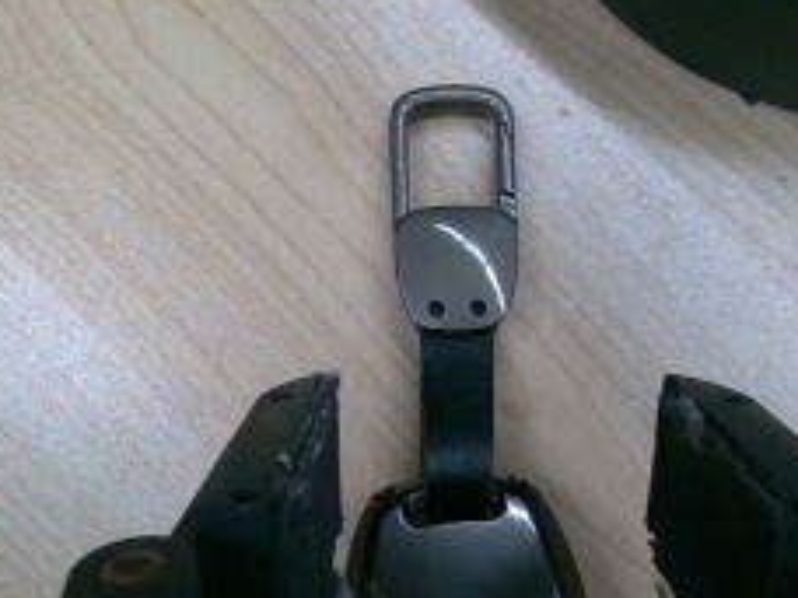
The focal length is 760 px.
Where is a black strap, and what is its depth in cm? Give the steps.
Location: (456, 351)
Edge pixels: (456, 333), (456, 519)
Size in the image = 519 - 333 = 186 px
Actual size ≈ 3.0 cm
Depth = focal length × actual size / size in the image = 760 × 3.0 / 186 = 12.3 cm
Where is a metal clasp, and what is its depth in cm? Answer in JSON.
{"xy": [456, 239], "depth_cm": 12.5}
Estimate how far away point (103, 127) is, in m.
0.13
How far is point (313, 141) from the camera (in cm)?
13.5
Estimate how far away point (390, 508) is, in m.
0.11
